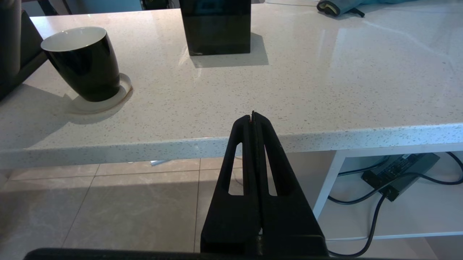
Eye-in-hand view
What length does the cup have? 11.9 cm.
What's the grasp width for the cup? 8.3 cm.
